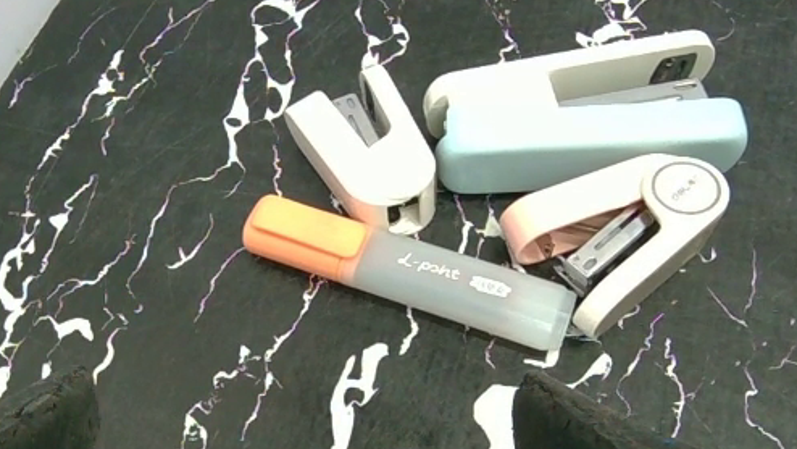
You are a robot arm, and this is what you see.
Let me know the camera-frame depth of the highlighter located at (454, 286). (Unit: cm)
23

